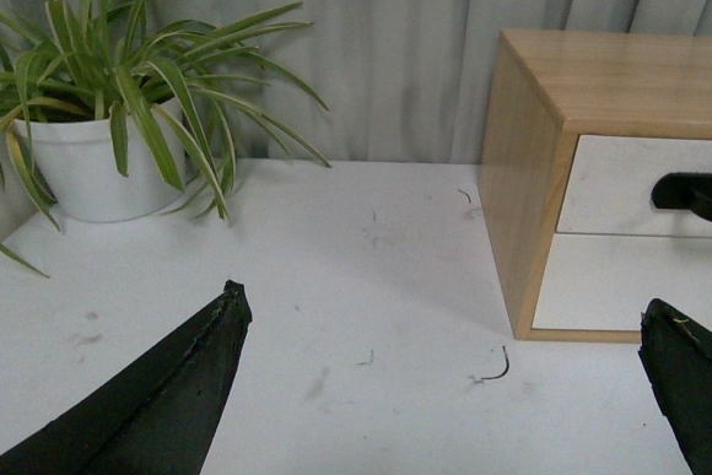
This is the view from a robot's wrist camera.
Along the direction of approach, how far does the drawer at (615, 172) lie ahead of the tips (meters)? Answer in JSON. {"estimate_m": 0.22}
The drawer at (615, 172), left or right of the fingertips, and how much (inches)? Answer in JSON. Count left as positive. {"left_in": -6}
